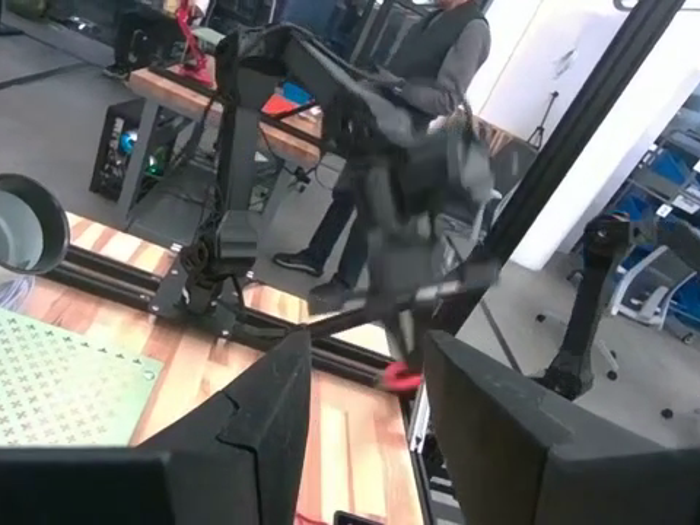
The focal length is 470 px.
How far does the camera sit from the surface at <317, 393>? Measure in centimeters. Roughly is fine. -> 71 centimeters.
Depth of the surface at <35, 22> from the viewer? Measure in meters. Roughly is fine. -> 4.23 meters.
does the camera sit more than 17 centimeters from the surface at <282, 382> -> No.
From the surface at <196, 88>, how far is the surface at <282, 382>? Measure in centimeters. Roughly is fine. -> 202 centimeters.
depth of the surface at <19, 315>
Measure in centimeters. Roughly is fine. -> 41 centimeters.
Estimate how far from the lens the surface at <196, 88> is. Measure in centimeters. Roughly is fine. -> 186 centimeters.
